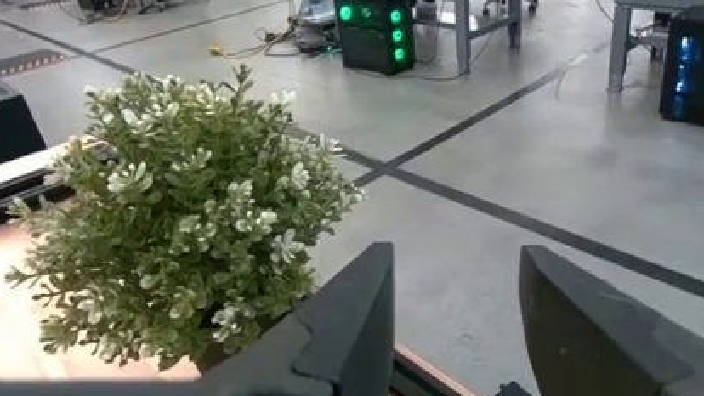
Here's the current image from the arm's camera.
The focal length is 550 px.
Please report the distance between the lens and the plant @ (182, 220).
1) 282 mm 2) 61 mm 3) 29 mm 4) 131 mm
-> 1)
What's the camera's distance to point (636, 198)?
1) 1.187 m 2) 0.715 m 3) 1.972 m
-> 3)
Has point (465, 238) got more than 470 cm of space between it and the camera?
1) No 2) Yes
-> 1)
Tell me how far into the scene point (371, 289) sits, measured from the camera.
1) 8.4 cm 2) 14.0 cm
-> 1)
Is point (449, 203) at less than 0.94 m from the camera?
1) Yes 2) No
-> 2)
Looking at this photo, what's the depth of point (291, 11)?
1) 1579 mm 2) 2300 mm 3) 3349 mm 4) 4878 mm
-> 4)
